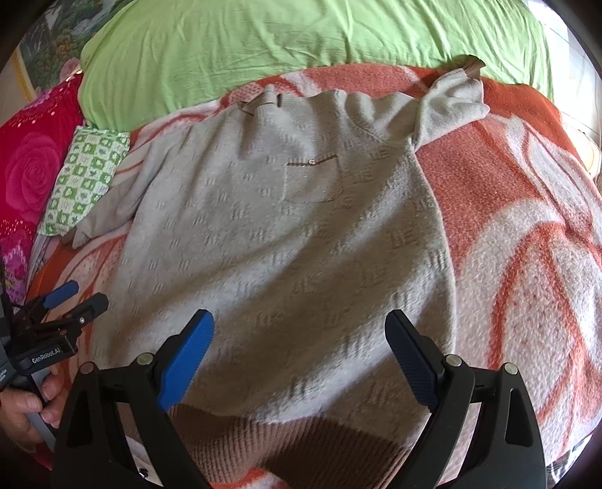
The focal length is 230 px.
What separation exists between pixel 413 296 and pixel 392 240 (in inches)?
1.93

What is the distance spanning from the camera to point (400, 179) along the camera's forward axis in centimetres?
19.3

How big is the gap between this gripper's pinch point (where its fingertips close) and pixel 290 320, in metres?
0.037

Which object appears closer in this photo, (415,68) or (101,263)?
(101,263)

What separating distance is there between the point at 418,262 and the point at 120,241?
37.8 cm

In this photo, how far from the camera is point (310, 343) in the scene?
0.144 metres

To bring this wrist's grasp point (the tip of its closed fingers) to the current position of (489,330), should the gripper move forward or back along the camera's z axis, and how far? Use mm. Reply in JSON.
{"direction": "back", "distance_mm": 24}

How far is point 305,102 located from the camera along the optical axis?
0.973ft

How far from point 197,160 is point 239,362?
275 millimetres

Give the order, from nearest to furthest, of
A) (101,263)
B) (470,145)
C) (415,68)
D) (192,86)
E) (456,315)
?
(456,315)
(470,145)
(101,263)
(415,68)
(192,86)

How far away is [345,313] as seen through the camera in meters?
0.146

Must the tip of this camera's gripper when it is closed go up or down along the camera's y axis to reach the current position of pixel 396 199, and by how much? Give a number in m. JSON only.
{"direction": "up", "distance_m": 0.080}

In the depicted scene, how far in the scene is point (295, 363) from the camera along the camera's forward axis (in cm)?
13.9

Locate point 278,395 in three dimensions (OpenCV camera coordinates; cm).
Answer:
(-1.3, 9.5, 12.8)

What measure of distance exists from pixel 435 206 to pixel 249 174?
205 mm

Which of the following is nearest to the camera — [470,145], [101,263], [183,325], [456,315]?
[456,315]

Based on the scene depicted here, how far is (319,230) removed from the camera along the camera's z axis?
0.663 feet

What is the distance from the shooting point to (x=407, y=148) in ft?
0.665

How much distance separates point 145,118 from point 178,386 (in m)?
0.677

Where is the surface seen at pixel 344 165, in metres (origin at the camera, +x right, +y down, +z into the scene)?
(0.048, -0.089, 0.233)

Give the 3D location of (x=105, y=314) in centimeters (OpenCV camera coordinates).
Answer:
(-22.9, 7.8, 19.5)

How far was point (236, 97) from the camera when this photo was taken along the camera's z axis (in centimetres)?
41.0

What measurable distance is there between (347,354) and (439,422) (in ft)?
0.289

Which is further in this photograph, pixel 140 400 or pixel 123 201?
pixel 123 201

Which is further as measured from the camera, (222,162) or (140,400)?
(222,162)

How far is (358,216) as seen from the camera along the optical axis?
191 mm

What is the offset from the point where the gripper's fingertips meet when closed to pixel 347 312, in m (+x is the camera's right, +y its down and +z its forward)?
(0.031, 0.005, 0.017)
